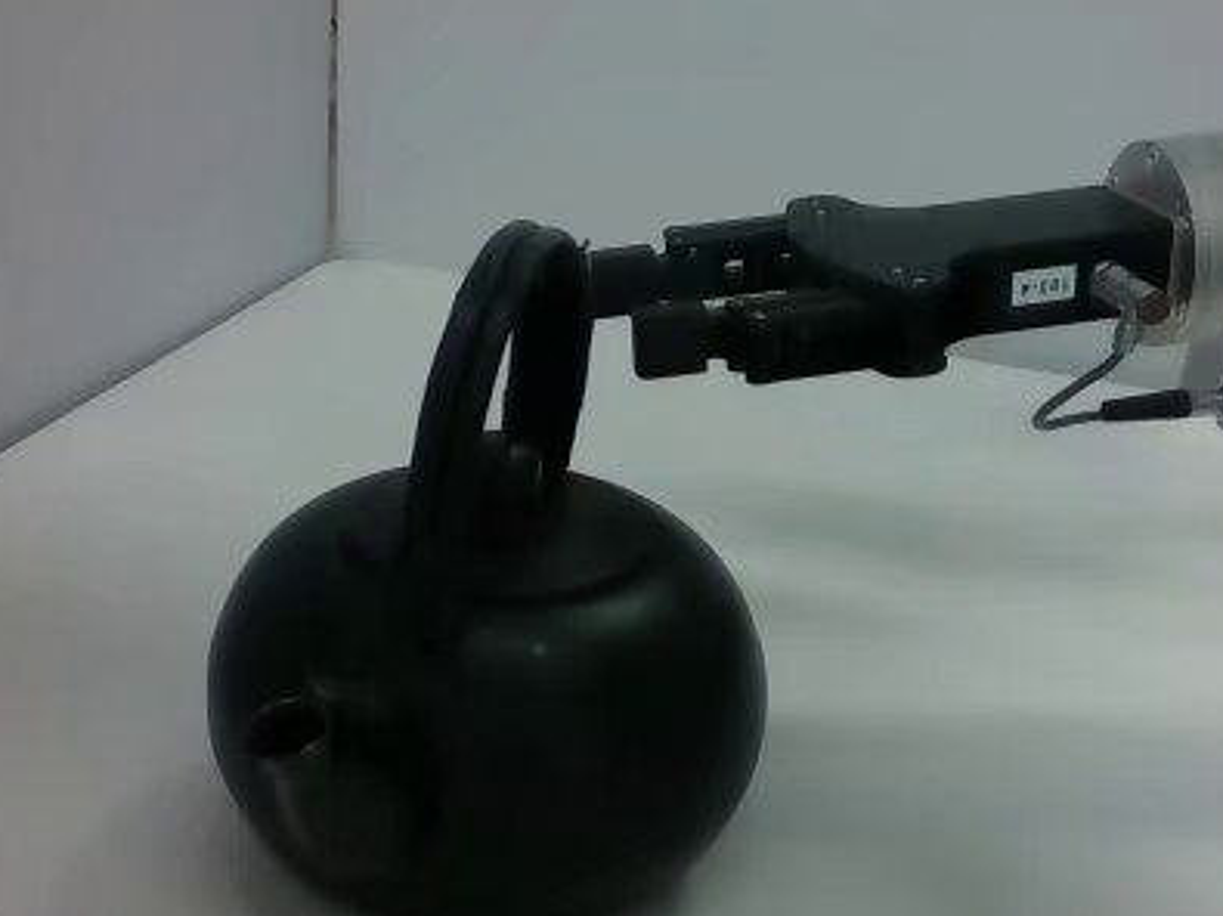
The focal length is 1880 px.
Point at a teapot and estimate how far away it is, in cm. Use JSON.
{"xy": [487, 666], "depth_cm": 39.3}
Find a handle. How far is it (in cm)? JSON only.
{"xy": [521, 298], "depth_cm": 39.9}
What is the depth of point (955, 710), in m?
0.54
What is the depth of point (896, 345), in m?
0.45
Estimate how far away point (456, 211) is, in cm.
86.2
